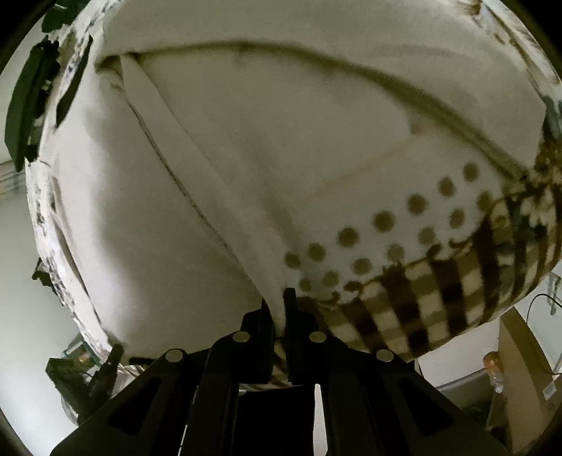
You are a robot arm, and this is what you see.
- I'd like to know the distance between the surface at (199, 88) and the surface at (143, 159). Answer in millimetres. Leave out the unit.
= 51
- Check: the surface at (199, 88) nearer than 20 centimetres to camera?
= Yep.
